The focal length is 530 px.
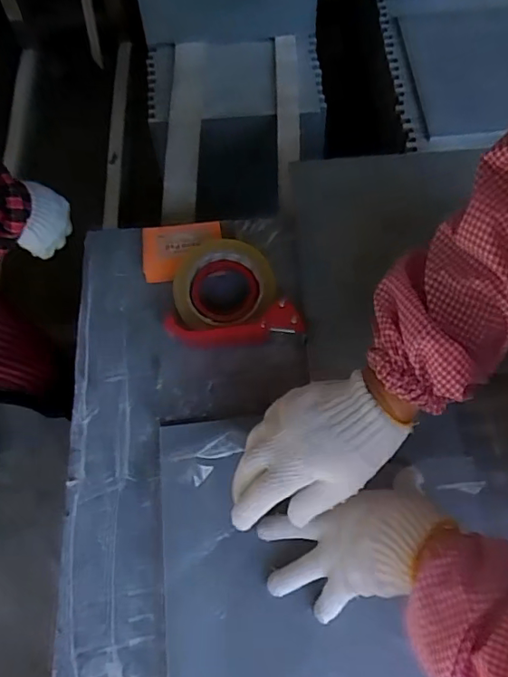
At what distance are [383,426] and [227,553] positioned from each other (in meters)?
0.21

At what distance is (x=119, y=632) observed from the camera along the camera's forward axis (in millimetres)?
491

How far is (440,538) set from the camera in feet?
1.23

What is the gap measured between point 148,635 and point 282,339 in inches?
12.36

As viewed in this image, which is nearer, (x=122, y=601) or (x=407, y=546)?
(x=407, y=546)

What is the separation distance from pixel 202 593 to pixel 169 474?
11.2 centimetres

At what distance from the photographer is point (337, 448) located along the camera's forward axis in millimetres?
390

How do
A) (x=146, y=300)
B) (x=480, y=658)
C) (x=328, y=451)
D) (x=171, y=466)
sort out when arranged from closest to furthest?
(x=480, y=658) < (x=328, y=451) < (x=171, y=466) < (x=146, y=300)

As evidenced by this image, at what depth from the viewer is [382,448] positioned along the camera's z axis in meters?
0.39

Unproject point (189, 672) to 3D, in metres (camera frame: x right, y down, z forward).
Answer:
(-0.056, 0.292, 0.466)

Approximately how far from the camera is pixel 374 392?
0.40 m

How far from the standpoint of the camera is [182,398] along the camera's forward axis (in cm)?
57.8

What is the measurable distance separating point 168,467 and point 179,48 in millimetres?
855

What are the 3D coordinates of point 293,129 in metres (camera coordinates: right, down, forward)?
(0.072, -0.374, 0.945)

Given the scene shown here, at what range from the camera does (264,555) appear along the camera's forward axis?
1.621 feet

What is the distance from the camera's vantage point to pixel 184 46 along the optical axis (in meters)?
1.03

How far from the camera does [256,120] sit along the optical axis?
96.1cm

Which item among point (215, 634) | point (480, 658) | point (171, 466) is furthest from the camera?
point (171, 466)

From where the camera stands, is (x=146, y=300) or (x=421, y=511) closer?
(x=421, y=511)

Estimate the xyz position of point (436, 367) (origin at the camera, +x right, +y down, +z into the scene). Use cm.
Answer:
(12.4, 2.0, 35.8)

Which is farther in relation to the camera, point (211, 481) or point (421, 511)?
point (211, 481)

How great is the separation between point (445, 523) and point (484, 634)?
8.4 cm

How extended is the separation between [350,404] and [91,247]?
1.354 ft
